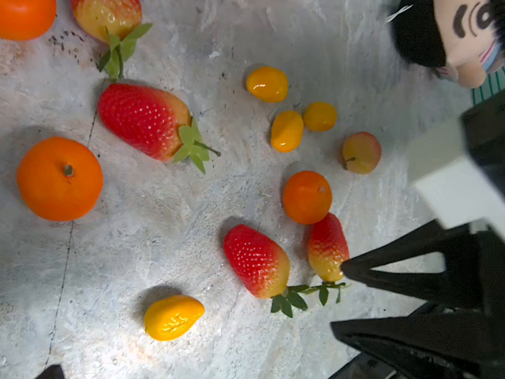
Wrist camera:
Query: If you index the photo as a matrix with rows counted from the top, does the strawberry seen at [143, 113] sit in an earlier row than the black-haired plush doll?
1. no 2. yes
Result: 1.
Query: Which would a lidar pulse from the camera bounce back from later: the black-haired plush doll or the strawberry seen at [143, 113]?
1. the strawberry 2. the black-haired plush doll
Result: 2.
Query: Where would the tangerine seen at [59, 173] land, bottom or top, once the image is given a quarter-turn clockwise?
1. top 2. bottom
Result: 1.
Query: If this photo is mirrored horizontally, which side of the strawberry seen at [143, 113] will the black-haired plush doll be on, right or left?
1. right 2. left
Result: 2.
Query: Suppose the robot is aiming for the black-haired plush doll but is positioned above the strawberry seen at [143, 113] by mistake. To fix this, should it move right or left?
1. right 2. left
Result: 1.
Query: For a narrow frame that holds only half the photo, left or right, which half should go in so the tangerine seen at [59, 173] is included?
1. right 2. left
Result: 2.
